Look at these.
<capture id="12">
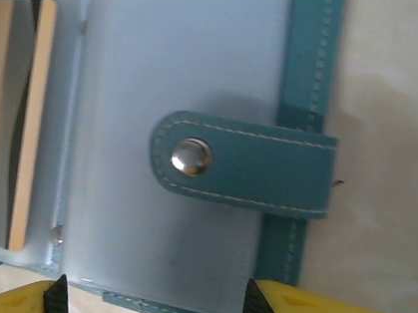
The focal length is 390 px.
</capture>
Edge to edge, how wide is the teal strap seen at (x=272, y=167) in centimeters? 2.1 centimetres
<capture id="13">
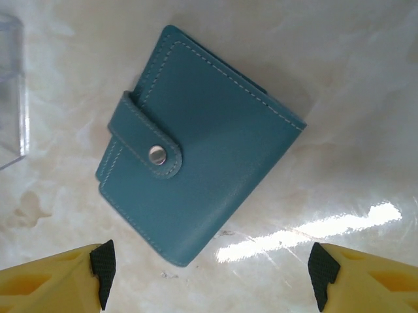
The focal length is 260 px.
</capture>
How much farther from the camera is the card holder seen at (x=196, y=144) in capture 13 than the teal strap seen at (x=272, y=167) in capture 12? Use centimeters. 2.0 centimetres
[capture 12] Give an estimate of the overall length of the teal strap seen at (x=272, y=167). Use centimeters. 4.9 centimetres
